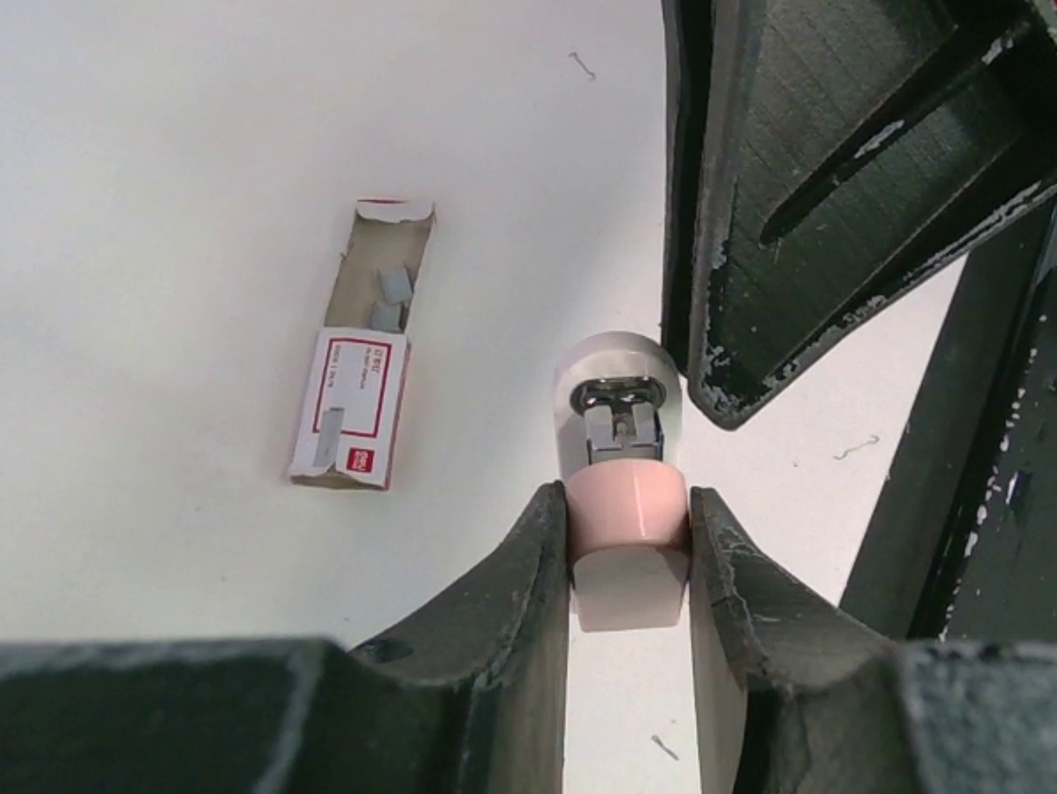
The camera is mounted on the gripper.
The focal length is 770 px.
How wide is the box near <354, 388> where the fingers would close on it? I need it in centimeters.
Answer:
3.8 centimeters.
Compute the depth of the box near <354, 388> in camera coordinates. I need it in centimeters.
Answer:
31.8 centimeters.
